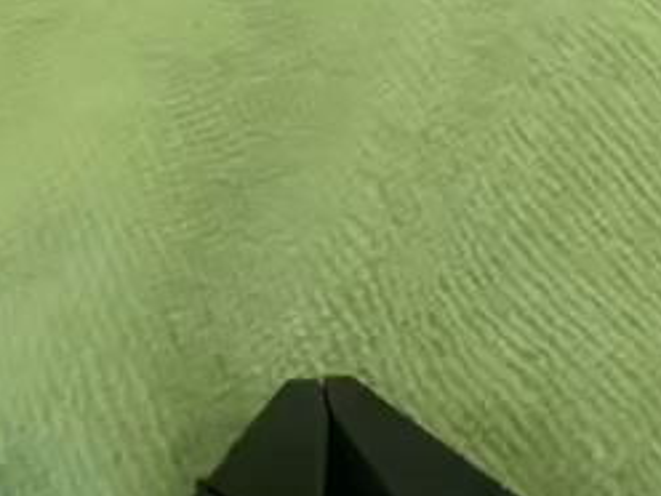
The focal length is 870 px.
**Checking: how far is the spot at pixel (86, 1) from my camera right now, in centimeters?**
14.0 cm

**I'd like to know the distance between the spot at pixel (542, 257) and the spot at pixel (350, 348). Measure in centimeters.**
3.0 cm

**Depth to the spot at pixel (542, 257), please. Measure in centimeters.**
12.5 cm

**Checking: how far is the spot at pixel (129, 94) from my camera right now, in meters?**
0.134 m

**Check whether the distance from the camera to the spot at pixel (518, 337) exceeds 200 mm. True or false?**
false

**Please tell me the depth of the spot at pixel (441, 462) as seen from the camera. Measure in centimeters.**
8.2 cm

